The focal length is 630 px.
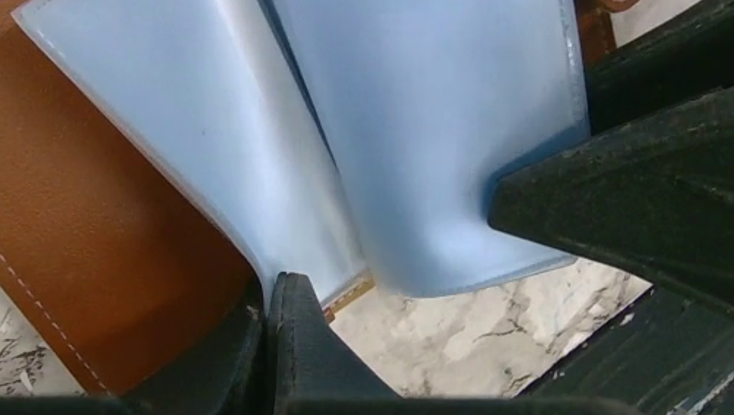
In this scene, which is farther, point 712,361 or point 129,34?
point 712,361

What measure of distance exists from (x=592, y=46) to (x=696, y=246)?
7.3cm

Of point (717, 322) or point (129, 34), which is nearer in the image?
point (129, 34)

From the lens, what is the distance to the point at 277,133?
0.447ft

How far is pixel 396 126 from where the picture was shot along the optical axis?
0.136m

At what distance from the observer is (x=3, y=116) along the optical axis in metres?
0.113

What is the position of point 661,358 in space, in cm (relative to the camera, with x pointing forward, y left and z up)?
(25.1, -11.1, -5.8)

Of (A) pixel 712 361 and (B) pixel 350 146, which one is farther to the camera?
(A) pixel 712 361

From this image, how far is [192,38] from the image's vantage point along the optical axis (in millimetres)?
122

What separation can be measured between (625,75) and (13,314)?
139mm

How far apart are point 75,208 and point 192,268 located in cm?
2.9

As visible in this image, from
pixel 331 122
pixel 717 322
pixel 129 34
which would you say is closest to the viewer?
pixel 129 34

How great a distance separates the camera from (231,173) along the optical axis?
0.435 ft

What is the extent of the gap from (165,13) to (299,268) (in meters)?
0.064

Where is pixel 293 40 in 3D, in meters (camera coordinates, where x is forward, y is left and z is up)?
(0.130, 0.015, 0.035)

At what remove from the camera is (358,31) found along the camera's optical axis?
0.128m

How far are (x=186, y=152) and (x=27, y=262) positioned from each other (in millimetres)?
39

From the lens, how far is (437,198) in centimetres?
14.3

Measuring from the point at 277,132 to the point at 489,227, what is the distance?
52mm

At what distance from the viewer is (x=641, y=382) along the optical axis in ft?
0.809

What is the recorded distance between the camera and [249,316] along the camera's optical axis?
0.111 metres

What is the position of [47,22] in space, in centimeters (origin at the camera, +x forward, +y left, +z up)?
(11.1, 5.9, 3.4)

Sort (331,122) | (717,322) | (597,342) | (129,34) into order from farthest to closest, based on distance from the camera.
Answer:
(717,322)
(597,342)
(331,122)
(129,34)
